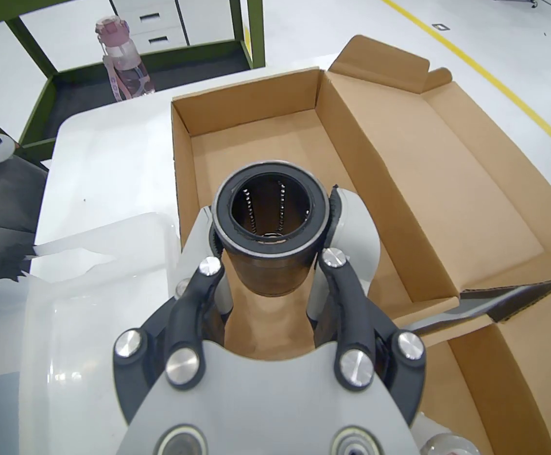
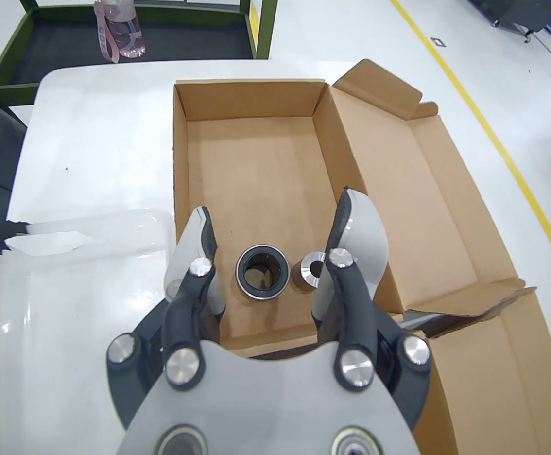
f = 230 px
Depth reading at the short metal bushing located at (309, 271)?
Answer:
Approximately 24.6 cm.
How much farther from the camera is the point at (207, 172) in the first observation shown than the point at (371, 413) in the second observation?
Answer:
26.5 cm.
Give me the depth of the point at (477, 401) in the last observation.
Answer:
Approximately 23.0 cm.
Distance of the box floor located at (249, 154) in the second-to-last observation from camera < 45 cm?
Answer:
Yes.
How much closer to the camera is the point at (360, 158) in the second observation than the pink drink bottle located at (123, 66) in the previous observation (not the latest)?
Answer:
29.9 cm.
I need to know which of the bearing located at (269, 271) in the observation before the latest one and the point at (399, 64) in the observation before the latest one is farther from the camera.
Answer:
The point at (399, 64) in the observation before the latest one.
